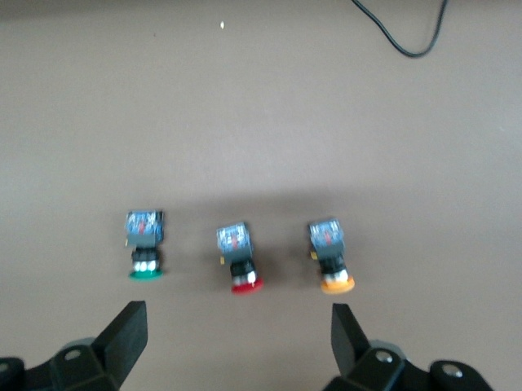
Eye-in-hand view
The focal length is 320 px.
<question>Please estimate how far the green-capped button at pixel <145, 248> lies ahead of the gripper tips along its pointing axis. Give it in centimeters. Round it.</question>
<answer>Around 20 cm forward.</answer>
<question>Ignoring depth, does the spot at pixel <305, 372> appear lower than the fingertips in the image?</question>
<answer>Yes.</answer>
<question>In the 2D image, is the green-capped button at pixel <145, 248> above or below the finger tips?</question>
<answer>The green-capped button at pixel <145, 248> appears above the finger tips in the 2D image.</answer>
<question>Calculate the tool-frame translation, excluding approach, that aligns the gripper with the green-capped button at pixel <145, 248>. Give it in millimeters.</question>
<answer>Move the gripper 121 mm to the left and 22 mm down.</answer>
